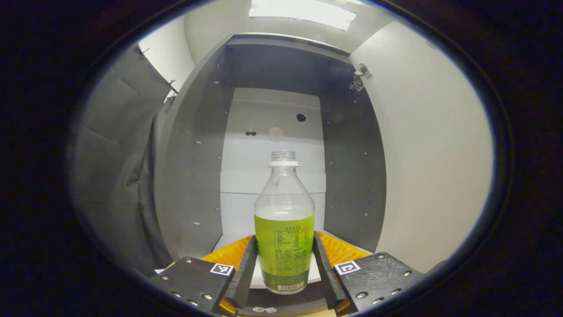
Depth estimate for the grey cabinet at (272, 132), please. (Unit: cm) 49.9 cm
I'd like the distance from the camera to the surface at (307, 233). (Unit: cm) 11.4 cm
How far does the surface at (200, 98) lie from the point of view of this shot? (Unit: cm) 21.1 cm
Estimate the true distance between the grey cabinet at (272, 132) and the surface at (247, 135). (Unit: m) 0.091 m
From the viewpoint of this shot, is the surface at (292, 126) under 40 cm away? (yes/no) No
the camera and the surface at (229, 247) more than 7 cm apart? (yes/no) Yes
